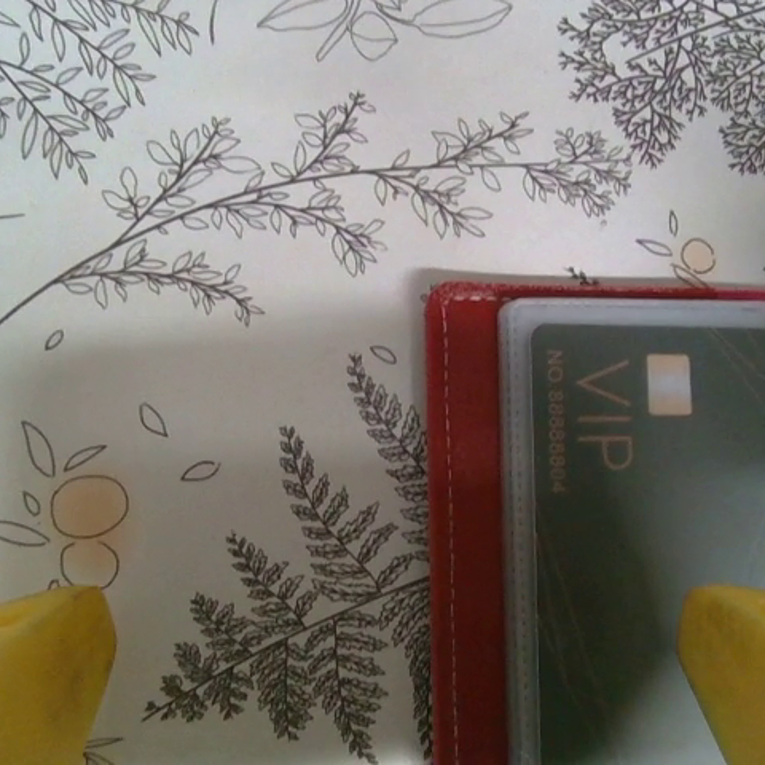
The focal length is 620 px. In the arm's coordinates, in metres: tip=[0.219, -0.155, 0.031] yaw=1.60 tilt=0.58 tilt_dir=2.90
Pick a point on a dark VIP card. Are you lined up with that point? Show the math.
Dark VIP card: pixel (673, 482)
Where the gripper would land: (399, 583)
Error right in the picture ≈ 0.049 m
Error up in the picture ≈ 0.018 m
Picture right, in the arm's axes = (cos(yaw), sin(yaw)) = (cos(1.60), sin(1.60)) = (-0.029, 1.000)
Picture up, in the arm's axes = (-sin(yaw), cos(yaw)) = (-1.000, -0.029)
Move = error right × picture right + error up × picture up = 0.049 × (-0.029, 1.000) + 0.018 × (-1.000, -0.029) = (-0.019, 0.048) m
New position = tip + move = (0.219, -0.155) + (-0.019, 0.048) = (0.200, -0.107) m
Distance to move = √((-0.019)² + 0.048²) = 0.052 m
Lined up (within 0.02 m)? 0.052 ≥ 0.02, so no
